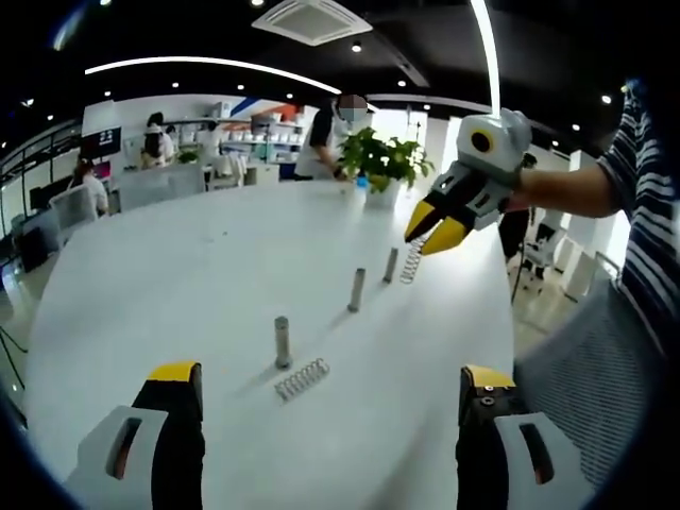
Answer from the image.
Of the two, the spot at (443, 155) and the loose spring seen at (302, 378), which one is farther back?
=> spot at (443, 155)
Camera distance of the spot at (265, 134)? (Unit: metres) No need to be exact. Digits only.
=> 3.54
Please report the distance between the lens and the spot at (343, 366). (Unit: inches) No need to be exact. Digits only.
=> 8
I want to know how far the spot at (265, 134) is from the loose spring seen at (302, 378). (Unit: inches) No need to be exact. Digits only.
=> 173
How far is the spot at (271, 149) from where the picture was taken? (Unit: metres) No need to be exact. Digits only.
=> 3.86
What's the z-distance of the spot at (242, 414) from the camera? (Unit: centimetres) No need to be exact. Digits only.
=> 14
